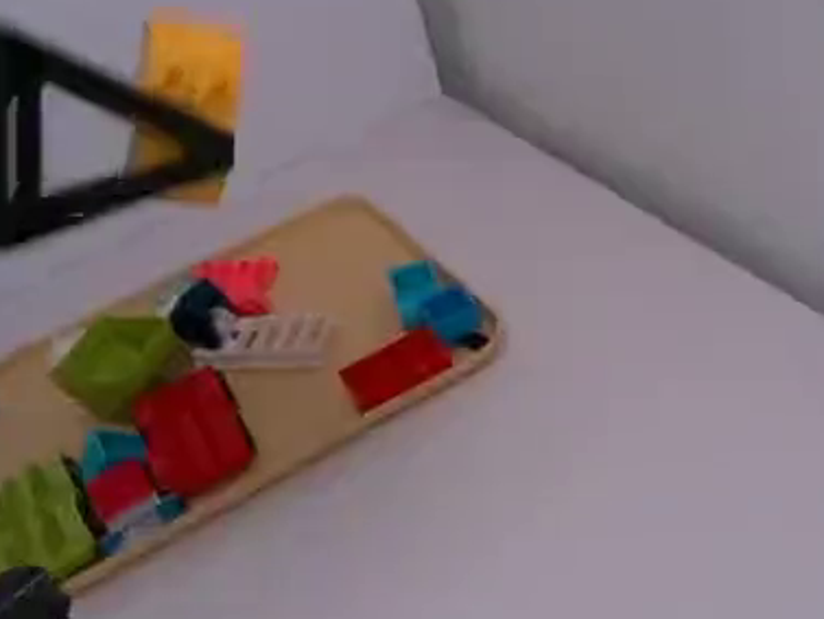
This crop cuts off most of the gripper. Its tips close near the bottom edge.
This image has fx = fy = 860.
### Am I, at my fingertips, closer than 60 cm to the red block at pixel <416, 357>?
Yes

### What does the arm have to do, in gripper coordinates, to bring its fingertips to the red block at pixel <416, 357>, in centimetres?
3.7 cm left, 19.8 cm down and 40.1 cm forward

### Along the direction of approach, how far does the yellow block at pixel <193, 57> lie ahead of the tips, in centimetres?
20.7 cm

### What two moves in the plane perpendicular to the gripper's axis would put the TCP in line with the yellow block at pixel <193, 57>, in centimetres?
9.0 cm left and 2.2 cm up

